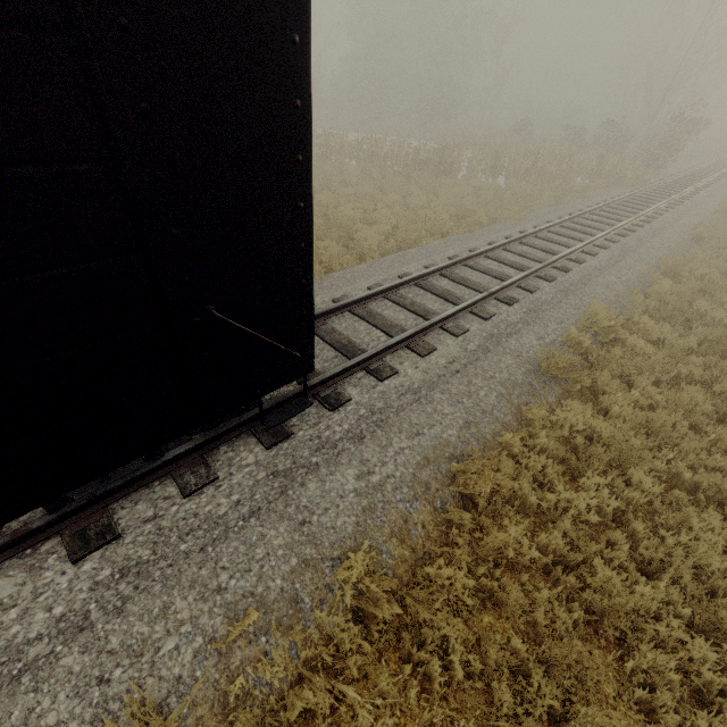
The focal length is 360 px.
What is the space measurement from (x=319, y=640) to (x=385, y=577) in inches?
32.7

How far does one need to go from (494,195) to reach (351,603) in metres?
18.6

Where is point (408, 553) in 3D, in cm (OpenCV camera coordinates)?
(52, 221, 421)

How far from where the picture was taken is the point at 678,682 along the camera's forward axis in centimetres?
353

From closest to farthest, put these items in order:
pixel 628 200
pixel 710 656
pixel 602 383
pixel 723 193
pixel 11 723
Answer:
pixel 11 723 → pixel 710 656 → pixel 602 383 → pixel 628 200 → pixel 723 193

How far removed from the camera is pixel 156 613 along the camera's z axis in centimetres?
328

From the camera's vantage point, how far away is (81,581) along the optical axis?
131 inches

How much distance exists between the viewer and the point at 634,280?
34.1ft

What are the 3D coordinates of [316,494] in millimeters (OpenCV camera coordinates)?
(-561, 1562, 4328)

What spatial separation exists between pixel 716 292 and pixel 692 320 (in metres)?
2.20

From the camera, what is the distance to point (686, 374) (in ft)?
23.7

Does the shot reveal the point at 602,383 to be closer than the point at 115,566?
No

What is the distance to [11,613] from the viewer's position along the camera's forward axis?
3086 millimetres

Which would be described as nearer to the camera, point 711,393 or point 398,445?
point 398,445

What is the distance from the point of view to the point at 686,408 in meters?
6.35

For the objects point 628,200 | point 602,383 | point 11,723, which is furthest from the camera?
point 628,200

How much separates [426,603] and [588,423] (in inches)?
156

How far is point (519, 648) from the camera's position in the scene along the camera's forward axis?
3.55 metres

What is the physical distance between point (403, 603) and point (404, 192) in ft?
54.5

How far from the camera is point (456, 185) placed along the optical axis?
19031 millimetres

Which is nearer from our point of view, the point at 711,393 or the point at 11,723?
the point at 11,723
